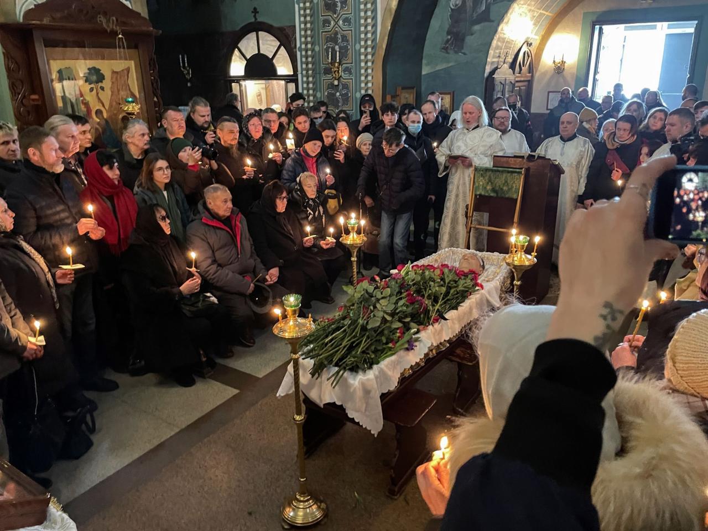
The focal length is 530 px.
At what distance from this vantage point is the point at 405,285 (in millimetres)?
3734

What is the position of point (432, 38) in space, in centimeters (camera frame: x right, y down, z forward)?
(156, -449, 1046)

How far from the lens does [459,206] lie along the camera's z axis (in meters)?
6.38

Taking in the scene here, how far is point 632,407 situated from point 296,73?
11967 millimetres

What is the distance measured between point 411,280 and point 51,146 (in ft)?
8.77

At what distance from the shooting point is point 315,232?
5699 millimetres

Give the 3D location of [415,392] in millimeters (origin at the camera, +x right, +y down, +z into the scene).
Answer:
(382, 790, 3270)

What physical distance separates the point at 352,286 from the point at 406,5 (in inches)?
292

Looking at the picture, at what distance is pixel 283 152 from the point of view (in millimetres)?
6508

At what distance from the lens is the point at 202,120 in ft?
19.2

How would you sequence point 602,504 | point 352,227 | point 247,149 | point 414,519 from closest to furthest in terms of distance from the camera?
point 602,504 → point 414,519 → point 352,227 → point 247,149

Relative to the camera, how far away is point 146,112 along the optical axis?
25.1 feet

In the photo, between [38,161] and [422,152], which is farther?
[422,152]

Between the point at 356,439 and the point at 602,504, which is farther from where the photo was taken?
the point at 356,439

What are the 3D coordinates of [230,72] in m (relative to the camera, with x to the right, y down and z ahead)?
(-2.96, -4.63, 12.63)

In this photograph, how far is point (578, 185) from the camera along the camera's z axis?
21.0 ft

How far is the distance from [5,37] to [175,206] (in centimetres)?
349

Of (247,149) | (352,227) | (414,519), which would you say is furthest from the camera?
(247,149)

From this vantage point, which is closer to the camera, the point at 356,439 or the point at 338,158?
the point at 356,439

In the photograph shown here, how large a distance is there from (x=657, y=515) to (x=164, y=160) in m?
4.34

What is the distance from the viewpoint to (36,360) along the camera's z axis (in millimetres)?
3086

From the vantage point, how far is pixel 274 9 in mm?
11477

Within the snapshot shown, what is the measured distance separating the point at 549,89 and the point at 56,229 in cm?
1381
